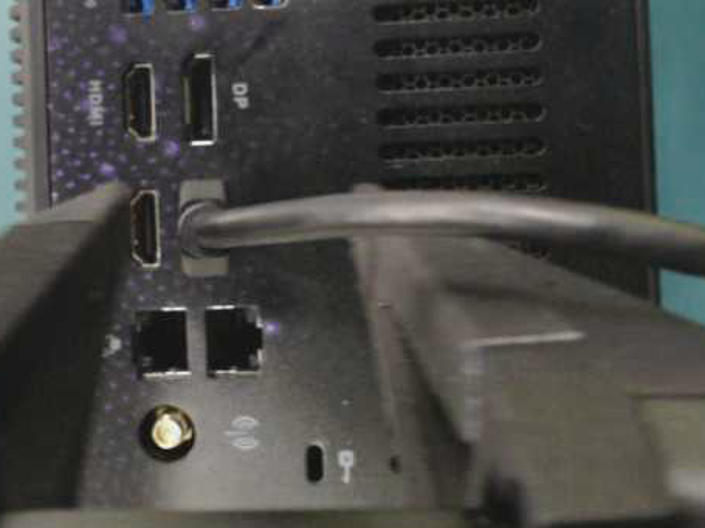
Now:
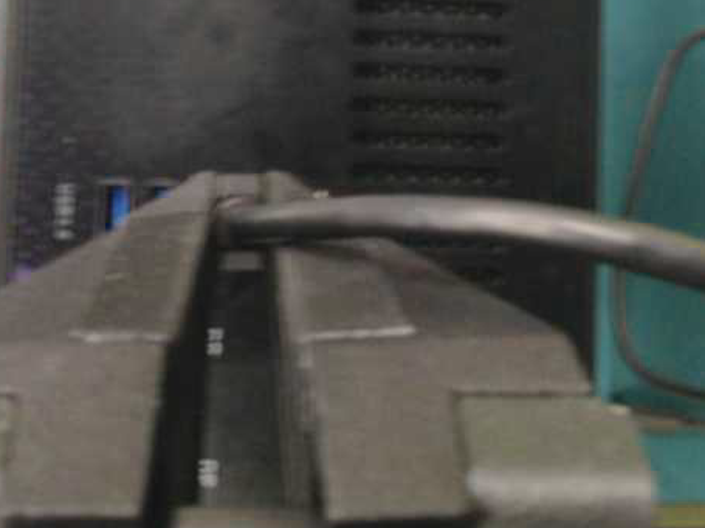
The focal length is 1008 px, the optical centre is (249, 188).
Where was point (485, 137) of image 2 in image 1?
out of view
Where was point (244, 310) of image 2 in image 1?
[270, 64]
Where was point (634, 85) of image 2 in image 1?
out of view
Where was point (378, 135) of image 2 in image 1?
out of view
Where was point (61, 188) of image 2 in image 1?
out of view
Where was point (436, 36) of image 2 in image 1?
out of view
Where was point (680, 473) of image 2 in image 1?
out of view
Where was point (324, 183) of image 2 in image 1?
out of view
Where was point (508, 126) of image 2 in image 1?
out of view
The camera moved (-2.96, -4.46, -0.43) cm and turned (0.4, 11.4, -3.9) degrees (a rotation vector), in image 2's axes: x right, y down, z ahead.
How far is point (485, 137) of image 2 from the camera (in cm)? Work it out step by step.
Match in image 1: out of view, so can't triangulate
Depth by eye: about 18.8 cm
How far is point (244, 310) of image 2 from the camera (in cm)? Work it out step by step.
Match in image 1: (270, 64)
Lens distortion: small
With the camera's turn undone = (270, 64) rotated by (-0.4, -11.4, 3.9) degrees = (76, 64)
Shift in y = 64 - 310 = -246 px
Pixels from centre = 64 - 188 = -124 px
Depth = (focal length * move down - pixels from centre * move ahead) / shift = (1008 * (-4.46) - (-124) * (-0.43)) / (-246) = (-4495.68 - 53.32) / (-246) = -4549 / (-246) = 18.5 cm
